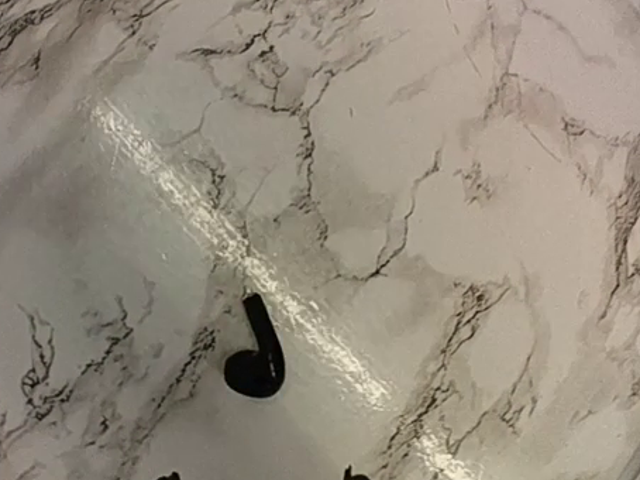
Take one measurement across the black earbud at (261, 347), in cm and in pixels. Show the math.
Real size ≈ 2.7 cm
Opposite edges: (247, 396), (270, 317)
Apparent size = √((270 − 247)² + (396 − 317)²) = 82 px
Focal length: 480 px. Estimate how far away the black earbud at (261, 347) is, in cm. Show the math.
Distance from the camera = focal length × real size / apparent size = 480 × 2.7 / 82 = 15.8 cm
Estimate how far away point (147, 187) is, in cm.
15.3
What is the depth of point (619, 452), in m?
0.156
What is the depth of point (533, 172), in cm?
16.3
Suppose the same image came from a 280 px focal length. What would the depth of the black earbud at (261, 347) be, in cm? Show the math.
Distance from the camera = focal length × real size / apparent size = 280 × 2.7 / 82 = 9.2 cm
